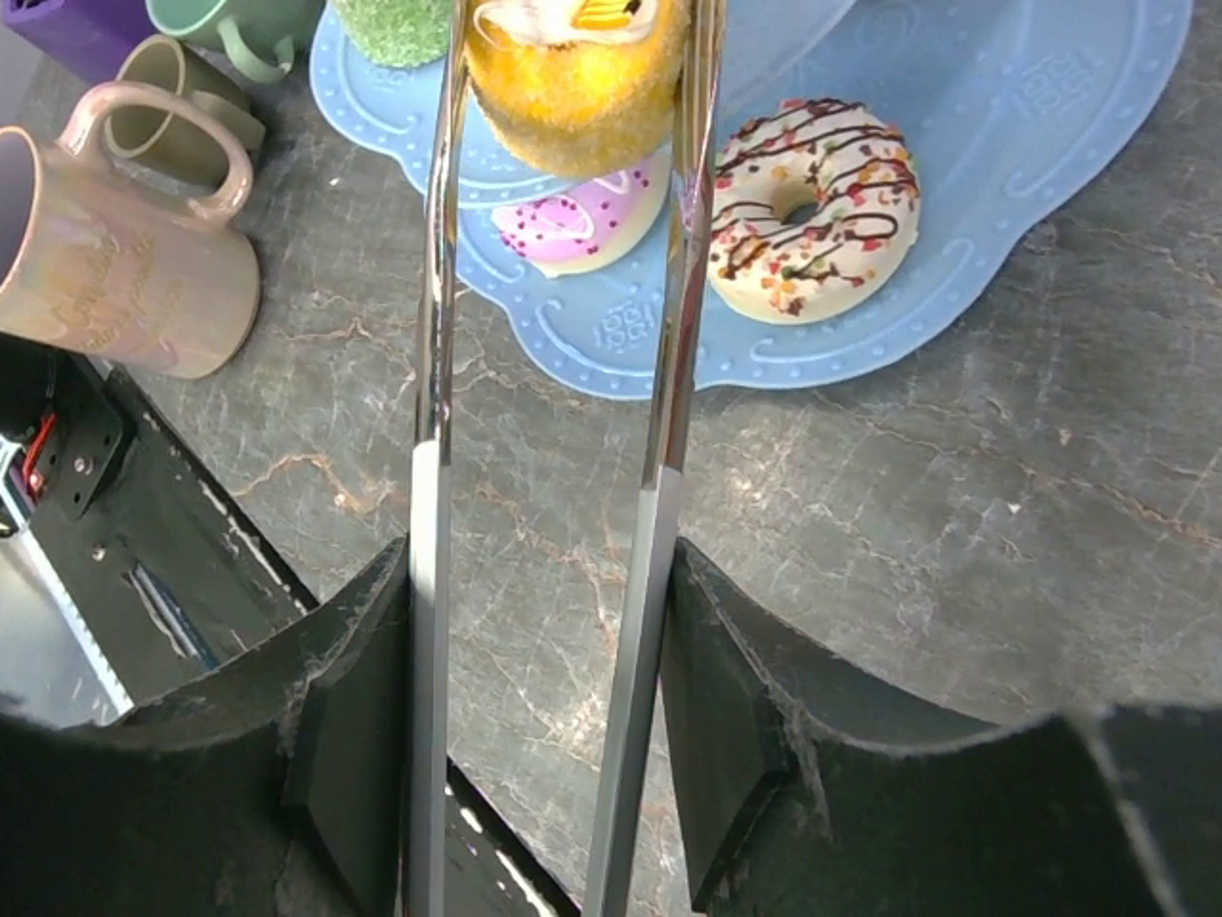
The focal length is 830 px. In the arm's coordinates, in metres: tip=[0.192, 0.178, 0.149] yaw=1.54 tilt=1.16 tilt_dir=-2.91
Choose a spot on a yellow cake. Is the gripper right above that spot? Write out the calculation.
Yellow cake: pixel (575, 62)
Spot straight below the gripper: (542, 554)
Error right in the image ≈ 0.018 m
Error up in the image ≈ 0.082 m
Image right, in the arm's axes = (cos(yaw), sin(yaw)) = (cos(1.54), sin(1.54)) = (0.031, 1.000)
Image up, in the arm's axes = (-sin(yaw), cos(yaw)) = (-1.000, 0.031)
Move = error right * image right + error up * image up = 0.018 * (0.031, 1.000) + 0.082 * (-1.000, 0.031) = (-0.081, 0.021) m
Target = tip + move = (0.192, 0.178) + (-0.081, 0.021) = (0.111, 0.199) m
Distance to move = sqrt((-0.081)^2 + 0.021^2) = 0.084 m
Lined up (within 0.02 m)? 0.084 >= 0.02, so no
